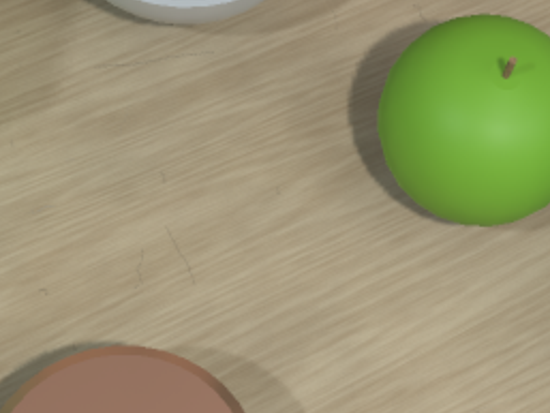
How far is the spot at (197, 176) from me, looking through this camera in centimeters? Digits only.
46.7
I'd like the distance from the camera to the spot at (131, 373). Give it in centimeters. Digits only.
40.3
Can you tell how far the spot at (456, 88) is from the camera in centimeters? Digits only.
41.4
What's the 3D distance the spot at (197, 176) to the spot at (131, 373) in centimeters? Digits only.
9.0
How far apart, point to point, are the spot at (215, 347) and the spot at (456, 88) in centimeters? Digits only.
11.9
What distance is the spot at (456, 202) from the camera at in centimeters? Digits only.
42.6
